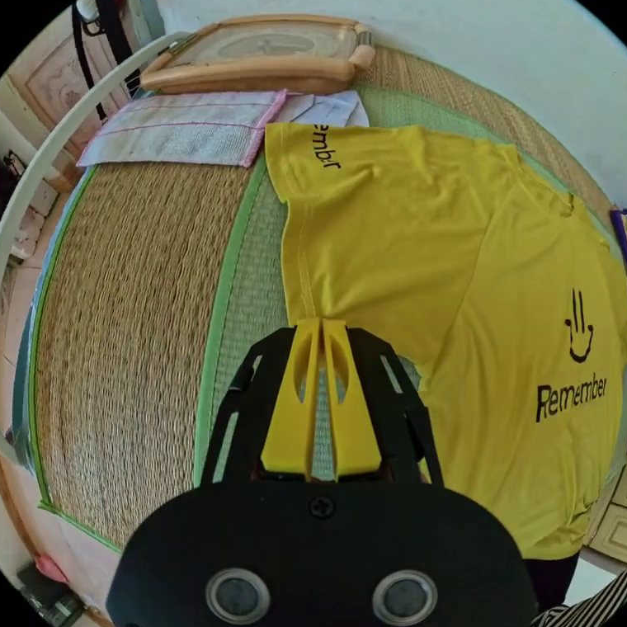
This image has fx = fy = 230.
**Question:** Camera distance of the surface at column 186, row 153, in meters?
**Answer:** 0.197

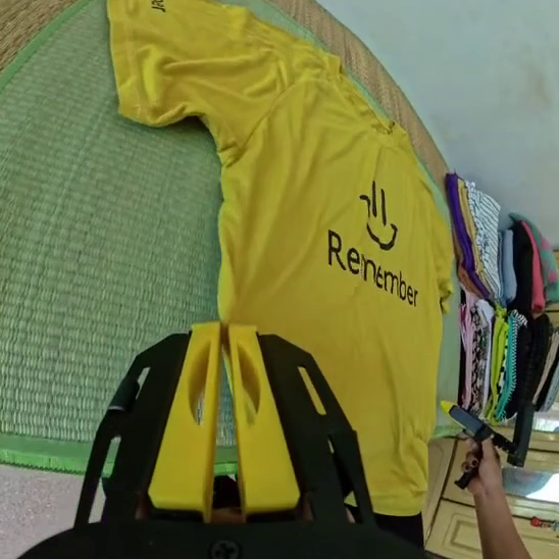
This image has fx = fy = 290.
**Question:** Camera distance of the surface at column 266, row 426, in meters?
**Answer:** 0.073

